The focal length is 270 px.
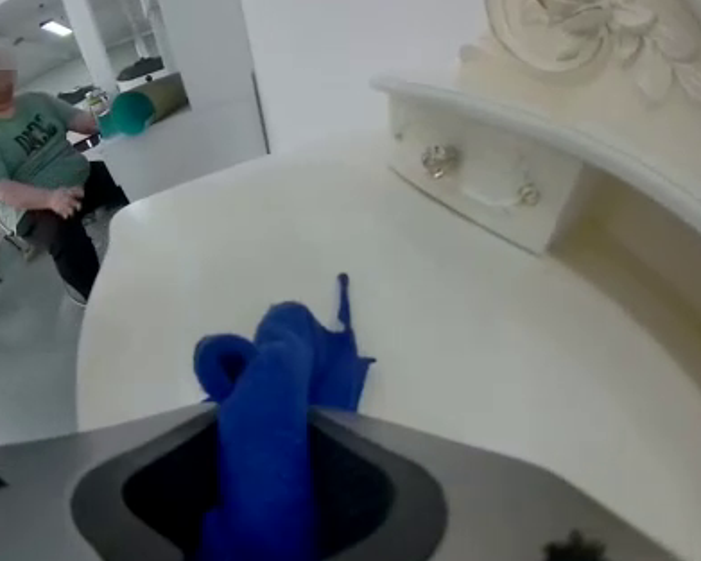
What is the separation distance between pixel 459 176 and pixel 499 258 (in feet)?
0.220

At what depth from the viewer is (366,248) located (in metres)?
0.196

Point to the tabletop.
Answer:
[533,366]

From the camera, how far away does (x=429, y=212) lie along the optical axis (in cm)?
22.8

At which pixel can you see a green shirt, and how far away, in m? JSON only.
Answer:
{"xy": [33, 158], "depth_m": 0.490}

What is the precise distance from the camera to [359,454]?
7.0cm

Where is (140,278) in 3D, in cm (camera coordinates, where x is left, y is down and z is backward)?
(16.1, 0.0, -16.7)

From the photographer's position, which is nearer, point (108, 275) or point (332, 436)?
point (332, 436)

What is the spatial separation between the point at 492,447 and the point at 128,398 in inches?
7.14

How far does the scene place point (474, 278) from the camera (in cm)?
17.8

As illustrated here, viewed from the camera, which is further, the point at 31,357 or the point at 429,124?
the point at 31,357

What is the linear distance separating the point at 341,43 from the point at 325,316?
526 millimetres

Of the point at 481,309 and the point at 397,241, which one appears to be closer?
the point at 481,309

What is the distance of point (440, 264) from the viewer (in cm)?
18.6

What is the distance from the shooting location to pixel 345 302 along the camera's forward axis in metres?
0.160

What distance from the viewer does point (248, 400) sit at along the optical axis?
3.34 inches

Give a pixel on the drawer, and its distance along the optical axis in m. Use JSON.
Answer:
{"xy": [483, 185], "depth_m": 0.193}

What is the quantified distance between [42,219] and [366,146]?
3.701 ft

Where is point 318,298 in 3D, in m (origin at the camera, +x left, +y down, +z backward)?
(0.019, 0.011, -0.164)

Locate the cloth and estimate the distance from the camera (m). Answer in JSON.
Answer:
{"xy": [280, 384], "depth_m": 0.093}

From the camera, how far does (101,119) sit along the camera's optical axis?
1.853ft
